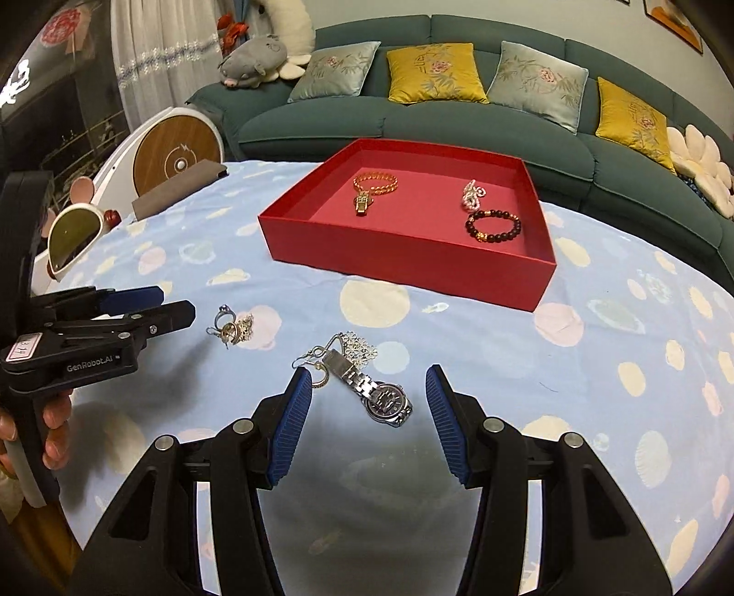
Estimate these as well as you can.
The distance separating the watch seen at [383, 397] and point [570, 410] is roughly 12.6 centimeters.
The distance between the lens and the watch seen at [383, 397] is 15.6 centimeters.
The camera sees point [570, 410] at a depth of 13.8 centimeters.
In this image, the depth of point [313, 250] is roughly 23.1 centimeters.
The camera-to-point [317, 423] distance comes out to 15.4 centimeters.
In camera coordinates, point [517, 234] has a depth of 26.2 centimeters.
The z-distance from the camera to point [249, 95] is 102.3 centimeters.
